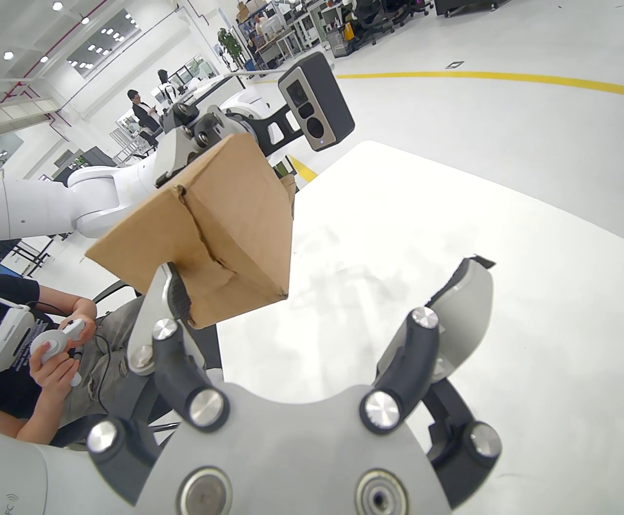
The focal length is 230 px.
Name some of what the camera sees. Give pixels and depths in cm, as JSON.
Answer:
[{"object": "carton", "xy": [229, 229], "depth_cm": 11.6}]

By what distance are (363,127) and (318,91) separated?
2.01 meters

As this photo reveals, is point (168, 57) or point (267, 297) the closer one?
point (267, 297)

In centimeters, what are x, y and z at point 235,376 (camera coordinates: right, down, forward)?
(-12.8, 23.9, 42.3)

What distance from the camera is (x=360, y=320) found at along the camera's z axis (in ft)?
1.20

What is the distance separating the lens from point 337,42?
3.12 meters

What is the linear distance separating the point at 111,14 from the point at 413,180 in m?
6.89

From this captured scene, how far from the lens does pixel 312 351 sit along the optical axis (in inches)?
14.77

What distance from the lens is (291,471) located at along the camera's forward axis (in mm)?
47

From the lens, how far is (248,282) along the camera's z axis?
0.13m

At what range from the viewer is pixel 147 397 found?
0.230ft

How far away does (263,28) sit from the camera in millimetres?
3887

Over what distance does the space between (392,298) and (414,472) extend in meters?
0.33

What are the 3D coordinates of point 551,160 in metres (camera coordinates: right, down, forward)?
(1.144, -0.405, 0.965)

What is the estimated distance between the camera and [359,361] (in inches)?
12.98

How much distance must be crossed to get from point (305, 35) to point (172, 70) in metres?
2.89

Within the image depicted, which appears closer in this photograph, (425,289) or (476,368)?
(476,368)

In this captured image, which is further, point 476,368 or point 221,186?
point 476,368
